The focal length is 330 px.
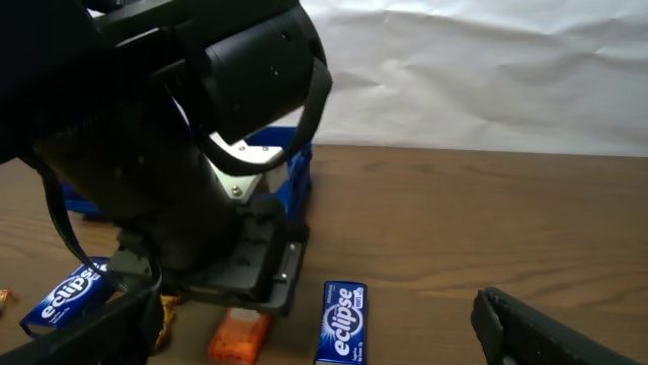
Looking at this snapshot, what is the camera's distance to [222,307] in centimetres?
30.4

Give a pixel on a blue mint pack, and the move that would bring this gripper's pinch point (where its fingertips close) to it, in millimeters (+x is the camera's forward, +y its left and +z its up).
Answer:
(339, 322), offset (161, -14, -78)

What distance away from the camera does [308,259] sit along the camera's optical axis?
36.0 centimetres

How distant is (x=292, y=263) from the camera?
7.96 inches

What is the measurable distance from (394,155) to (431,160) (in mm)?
64

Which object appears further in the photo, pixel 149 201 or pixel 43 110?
pixel 149 201

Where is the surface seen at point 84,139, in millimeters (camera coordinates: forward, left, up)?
(123, 89, 17)

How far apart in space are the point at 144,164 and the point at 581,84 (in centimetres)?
63.9

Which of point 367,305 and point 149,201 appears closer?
point 149,201

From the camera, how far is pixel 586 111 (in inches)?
21.36

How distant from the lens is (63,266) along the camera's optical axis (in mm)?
354

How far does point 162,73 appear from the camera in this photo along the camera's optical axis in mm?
131

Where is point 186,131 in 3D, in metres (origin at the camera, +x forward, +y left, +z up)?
(0.156, 0.064, 0.026)

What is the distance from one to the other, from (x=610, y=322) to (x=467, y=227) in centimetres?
15.5

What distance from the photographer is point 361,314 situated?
268mm

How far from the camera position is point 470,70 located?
531 millimetres

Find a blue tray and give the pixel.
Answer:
(294, 162)

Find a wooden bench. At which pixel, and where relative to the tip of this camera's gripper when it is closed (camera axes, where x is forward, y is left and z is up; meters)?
[486,212], offset (0.332, -0.215, -0.004)

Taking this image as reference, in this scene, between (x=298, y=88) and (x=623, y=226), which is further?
(x=623, y=226)

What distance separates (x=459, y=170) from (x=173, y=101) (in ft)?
1.573

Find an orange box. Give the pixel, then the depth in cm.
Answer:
[240,335], 26.3 cm

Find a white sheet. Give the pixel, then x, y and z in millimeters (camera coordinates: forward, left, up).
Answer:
(486,72), at (530, -265, 182)
